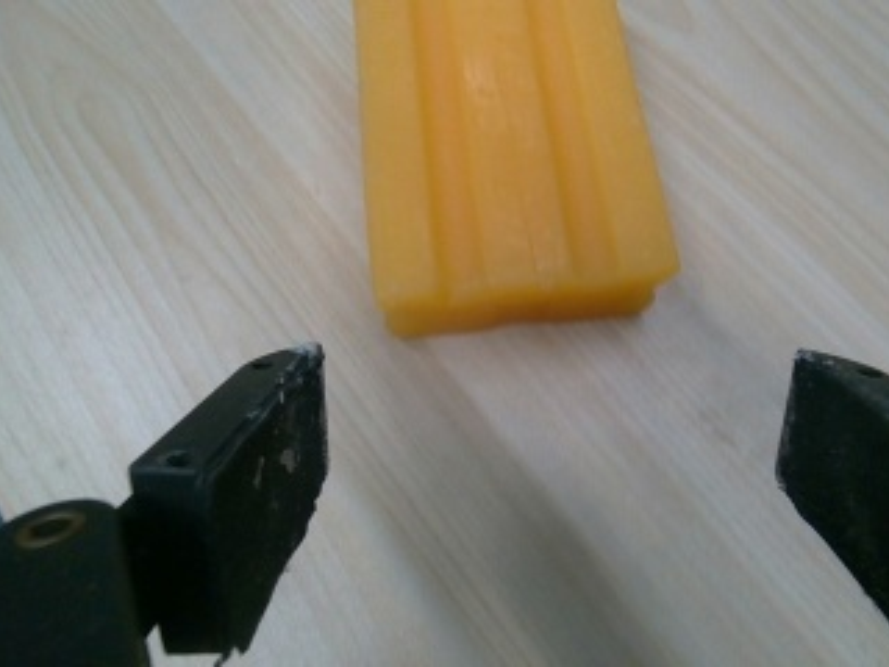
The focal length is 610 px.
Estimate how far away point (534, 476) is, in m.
0.158
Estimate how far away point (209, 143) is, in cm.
18.1
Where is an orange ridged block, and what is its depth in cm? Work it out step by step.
Location: (520, 226)
Endpoints: (365, 170), (647, 144)
Span in pixels = sqrt((647 - 365)**2 + (170 - 144)**2) = 283 px
Real span ~ 7.2 cm
Distance = focal length * real span / span in pixels = 610 * 7.2 / 283 = 15.5 cm
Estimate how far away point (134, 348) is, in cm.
16.2
